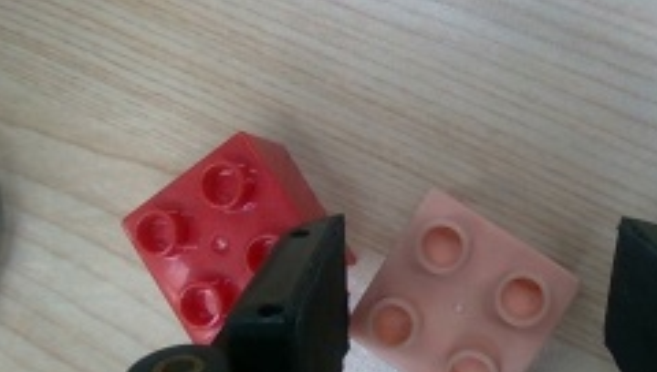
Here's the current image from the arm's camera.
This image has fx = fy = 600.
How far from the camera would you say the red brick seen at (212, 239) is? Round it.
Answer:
12 centimetres.
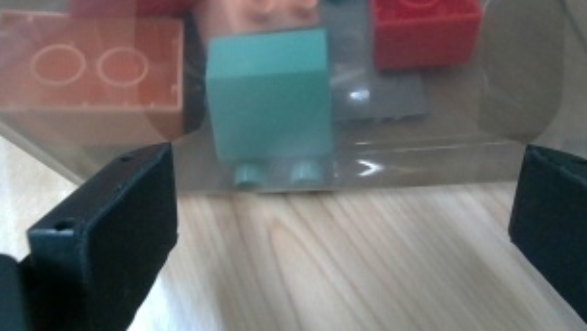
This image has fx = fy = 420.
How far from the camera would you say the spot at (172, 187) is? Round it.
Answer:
9 centimetres.
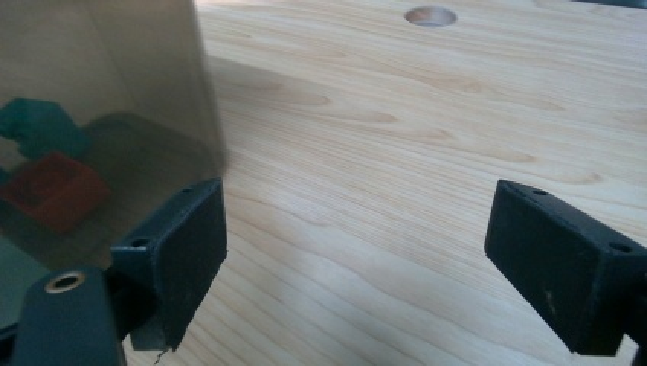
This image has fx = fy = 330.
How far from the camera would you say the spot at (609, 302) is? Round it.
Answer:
6 centimetres.
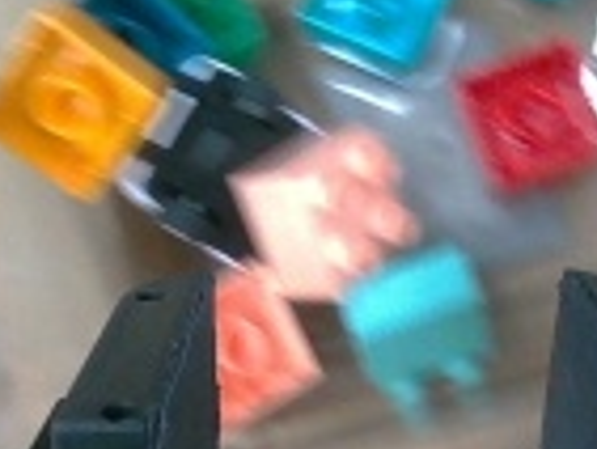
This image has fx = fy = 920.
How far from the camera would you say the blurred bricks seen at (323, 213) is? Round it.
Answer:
22 centimetres.
